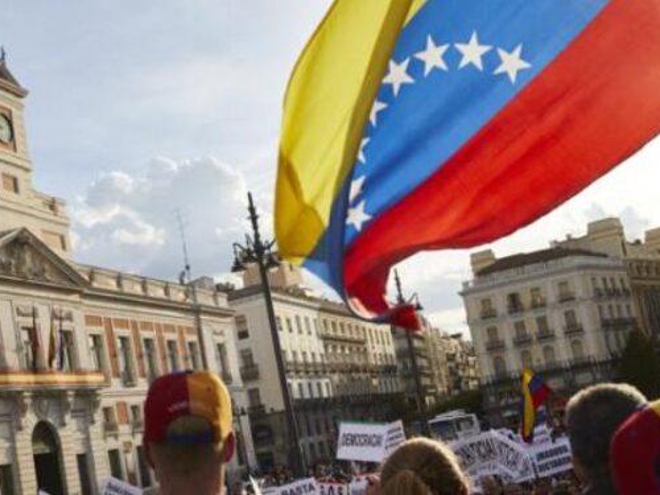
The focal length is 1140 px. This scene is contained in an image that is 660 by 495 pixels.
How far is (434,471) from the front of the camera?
10.8 ft

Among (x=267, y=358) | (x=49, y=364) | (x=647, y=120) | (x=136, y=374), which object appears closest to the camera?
(x=647, y=120)

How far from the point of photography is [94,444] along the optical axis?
44000mm

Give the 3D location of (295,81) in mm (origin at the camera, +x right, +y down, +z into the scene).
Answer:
(-176, -837, 5750)

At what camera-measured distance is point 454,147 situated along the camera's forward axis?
5723 mm

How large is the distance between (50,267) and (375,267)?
39.1 metres

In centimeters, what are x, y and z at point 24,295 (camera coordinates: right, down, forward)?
(-1101, 171, 4119)

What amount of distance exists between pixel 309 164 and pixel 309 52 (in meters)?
0.56

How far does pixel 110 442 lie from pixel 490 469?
108 ft

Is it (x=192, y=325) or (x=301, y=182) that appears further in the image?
(x=192, y=325)

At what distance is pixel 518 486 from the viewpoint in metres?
16.0

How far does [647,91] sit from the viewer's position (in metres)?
5.17

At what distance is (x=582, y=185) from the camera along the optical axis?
532 centimetres

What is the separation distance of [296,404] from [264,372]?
11.7 feet

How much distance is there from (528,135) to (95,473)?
4043cm

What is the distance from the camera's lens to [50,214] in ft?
152

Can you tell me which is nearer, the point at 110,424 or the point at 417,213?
the point at 417,213

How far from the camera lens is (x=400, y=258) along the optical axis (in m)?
5.79

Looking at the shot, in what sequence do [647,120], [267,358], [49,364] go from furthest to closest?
[267,358] → [49,364] → [647,120]

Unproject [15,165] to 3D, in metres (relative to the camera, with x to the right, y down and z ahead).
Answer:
(-12.29, -3.20, 44.63)

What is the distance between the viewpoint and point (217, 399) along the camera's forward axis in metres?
3.08

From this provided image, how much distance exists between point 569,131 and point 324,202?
127cm

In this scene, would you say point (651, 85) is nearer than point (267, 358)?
Yes
